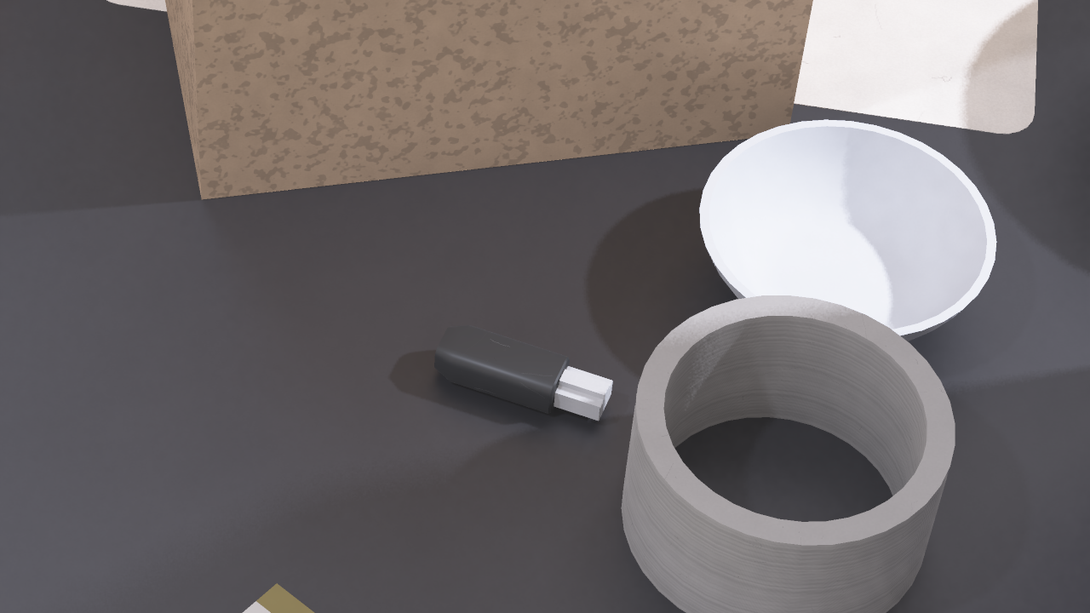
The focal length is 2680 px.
[INFO] measured depth of the point at (691,597): 77.1 cm
[INFO] the bowl at (849,223) depth from viewpoint: 88.0 cm
[INFO] the point at (141,122) camera range: 89.6 cm
[INFO] range to the point at (685,494): 74.6 cm
